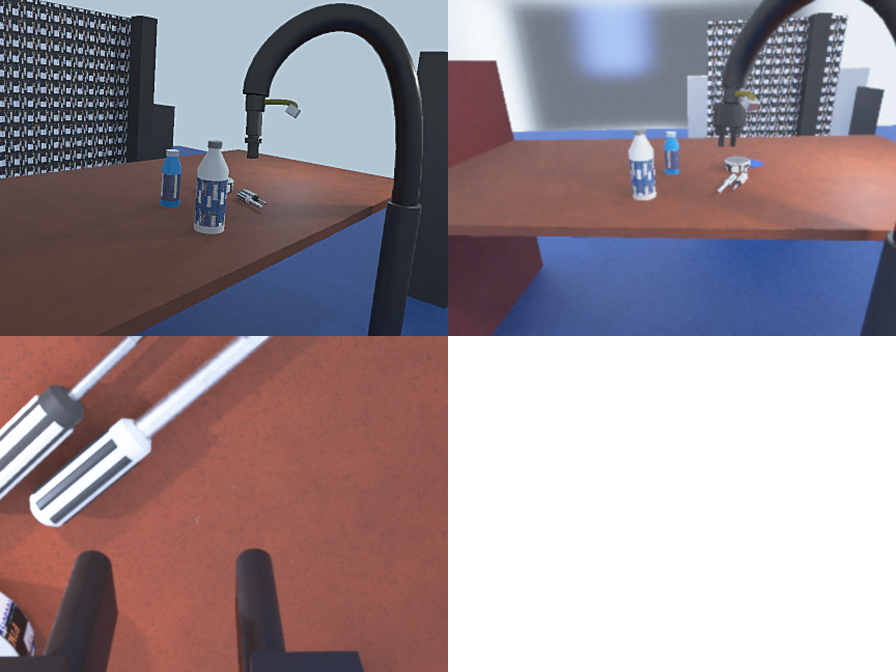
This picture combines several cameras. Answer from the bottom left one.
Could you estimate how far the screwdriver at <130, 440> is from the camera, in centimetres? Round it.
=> 23
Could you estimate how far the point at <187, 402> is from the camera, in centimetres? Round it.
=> 23
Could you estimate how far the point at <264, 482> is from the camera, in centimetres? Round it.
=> 27
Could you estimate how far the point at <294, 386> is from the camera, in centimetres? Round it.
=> 25
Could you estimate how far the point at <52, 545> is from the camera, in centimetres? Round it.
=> 27
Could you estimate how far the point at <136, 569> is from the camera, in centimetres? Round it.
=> 28
